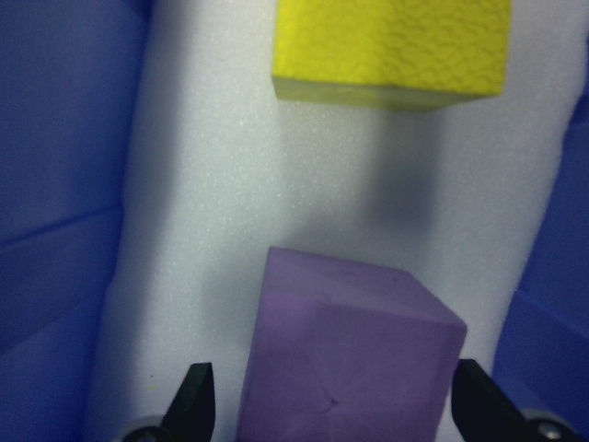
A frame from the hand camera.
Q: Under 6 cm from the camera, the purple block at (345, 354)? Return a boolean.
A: False
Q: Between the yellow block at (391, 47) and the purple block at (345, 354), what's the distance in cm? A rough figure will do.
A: ~8 cm.
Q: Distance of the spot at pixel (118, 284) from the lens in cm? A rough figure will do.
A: ~17 cm.
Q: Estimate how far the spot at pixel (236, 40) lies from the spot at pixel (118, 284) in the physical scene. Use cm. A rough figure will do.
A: ~11 cm.
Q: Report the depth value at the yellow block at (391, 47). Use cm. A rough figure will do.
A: ~11 cm.
